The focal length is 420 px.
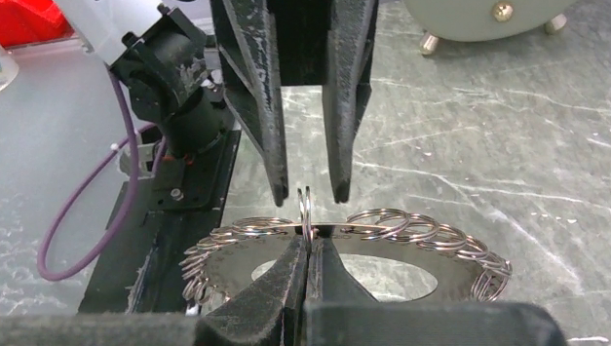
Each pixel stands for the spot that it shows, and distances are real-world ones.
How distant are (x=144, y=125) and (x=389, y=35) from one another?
34.0 cm

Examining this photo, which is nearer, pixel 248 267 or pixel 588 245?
pixel 248 267

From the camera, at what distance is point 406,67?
525 millimetres

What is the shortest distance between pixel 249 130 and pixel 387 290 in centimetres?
22.0

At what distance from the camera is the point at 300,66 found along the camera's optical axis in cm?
20.2

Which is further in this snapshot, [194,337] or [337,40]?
[337,40]

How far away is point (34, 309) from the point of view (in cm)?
40.4

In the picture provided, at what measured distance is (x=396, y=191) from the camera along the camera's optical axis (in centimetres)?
40.7

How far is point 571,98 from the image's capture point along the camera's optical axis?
0.434 meters

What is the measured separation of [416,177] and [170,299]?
25.7 cm

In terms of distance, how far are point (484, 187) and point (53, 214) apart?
0.461 m

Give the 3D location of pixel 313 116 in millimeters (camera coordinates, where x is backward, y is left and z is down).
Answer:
(-504, -10, -66)

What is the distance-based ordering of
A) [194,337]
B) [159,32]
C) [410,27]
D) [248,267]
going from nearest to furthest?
[194,337] < [248,267] < [159,32] < [410,27]

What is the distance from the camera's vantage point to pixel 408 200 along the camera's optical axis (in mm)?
397

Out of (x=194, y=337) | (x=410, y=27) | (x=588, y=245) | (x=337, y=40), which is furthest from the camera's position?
(x=410, y=27)

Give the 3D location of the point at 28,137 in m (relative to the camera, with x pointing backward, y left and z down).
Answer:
(-0.594, 0.374, -0.047)

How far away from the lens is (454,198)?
386mm

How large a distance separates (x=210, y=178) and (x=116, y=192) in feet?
0.378

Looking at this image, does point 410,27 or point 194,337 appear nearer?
point 194,337

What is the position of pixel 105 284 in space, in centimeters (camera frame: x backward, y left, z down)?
(-40.3, 18.7, 10.5)

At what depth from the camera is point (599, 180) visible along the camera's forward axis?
0.365 metres

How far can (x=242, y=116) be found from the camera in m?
0.186
